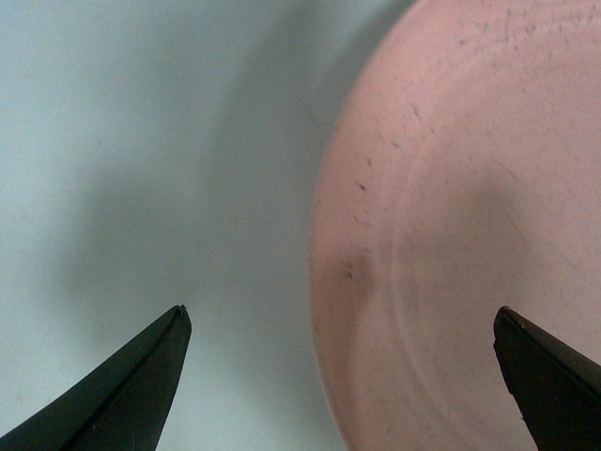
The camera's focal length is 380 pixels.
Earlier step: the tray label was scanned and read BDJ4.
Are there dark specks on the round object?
Yes, it has small dark specks on it.

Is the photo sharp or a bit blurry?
A bit blurry

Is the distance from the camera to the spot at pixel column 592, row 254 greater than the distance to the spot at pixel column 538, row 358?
Yep

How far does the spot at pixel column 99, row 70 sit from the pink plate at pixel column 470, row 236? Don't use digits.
Sixteen centimetres

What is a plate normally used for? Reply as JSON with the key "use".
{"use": "holding or serving food"}

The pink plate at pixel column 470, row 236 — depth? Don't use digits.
Fourteen centimetres

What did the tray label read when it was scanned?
BDJ4

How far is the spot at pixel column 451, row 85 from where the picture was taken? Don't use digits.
Thirteen centimetres

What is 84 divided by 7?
84 divided by 7 is 12.

